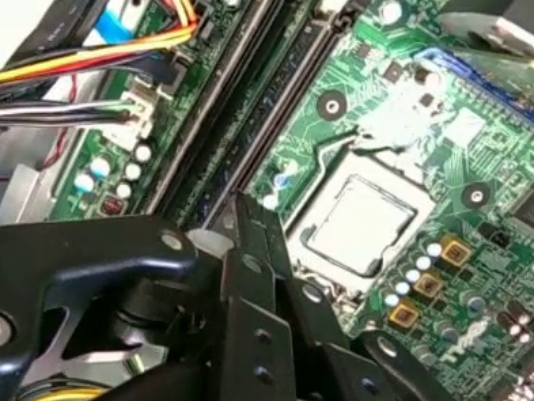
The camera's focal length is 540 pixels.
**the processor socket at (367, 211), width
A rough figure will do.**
5 centimetres

